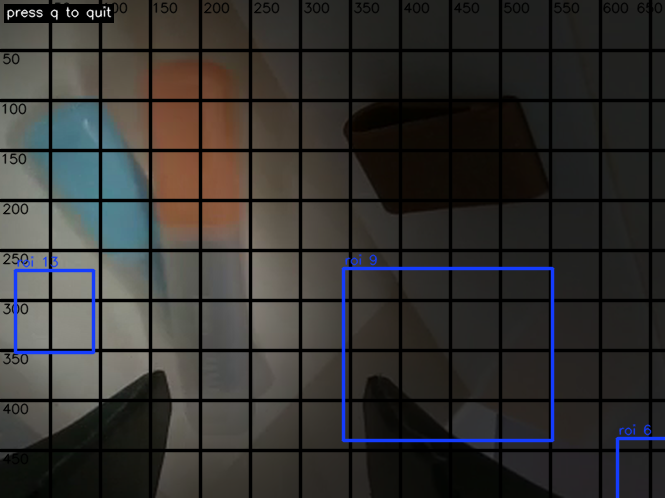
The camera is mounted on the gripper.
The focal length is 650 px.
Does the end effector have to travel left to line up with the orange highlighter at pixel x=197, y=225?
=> yes
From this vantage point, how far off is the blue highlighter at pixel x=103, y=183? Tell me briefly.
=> About 18.3cm from the camera.
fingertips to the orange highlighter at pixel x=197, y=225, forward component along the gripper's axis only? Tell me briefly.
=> 6.3cm or so.
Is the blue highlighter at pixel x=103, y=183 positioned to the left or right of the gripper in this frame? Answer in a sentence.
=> For the blue highlighter at pixel x=103, y=183, it's left.
